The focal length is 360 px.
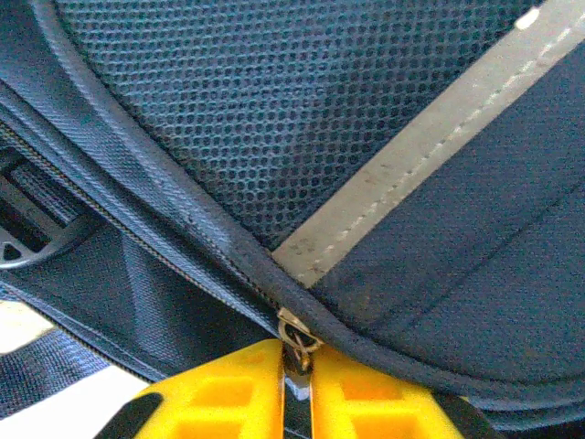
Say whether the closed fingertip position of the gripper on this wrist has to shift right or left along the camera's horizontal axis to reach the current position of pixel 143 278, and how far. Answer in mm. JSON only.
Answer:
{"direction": "left", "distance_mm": 49}

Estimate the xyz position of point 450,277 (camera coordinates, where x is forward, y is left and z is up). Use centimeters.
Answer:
(7.7, -3.4, -1.2)

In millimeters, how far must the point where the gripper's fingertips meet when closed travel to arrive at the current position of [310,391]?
11

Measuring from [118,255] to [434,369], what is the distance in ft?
0.33

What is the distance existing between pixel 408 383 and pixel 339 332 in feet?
0.05

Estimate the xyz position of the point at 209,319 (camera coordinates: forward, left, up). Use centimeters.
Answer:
(11.4, 2.7, -3.2)

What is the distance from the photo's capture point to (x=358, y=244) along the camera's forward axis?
0.08 metres

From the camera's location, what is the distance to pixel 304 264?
0.252ft

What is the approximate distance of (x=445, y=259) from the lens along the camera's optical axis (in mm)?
76

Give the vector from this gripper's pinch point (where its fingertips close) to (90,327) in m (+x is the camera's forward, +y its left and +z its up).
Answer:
(0.019, 0.065, 0.001)

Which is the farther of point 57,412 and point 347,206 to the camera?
point 57,412

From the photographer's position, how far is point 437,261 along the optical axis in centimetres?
7.6

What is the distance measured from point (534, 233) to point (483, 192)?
1.6 cm

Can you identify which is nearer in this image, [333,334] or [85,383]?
[333,334]

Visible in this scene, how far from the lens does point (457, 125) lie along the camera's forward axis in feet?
0.25

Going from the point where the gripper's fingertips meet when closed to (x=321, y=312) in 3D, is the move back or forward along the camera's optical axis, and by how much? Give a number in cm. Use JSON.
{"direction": "back", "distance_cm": 2.1}

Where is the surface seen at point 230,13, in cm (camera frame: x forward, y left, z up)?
(8.4, 1.5, 4.9)

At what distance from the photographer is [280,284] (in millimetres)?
72

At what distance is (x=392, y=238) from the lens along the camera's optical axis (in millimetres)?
76

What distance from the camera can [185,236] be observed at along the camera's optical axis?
0.09m

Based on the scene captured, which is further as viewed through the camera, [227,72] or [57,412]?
[57,412]

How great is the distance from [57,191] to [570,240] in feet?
0.46

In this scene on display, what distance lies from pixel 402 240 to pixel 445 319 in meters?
0.02

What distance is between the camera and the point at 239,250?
2.88 inches

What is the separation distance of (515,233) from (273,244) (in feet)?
0.17
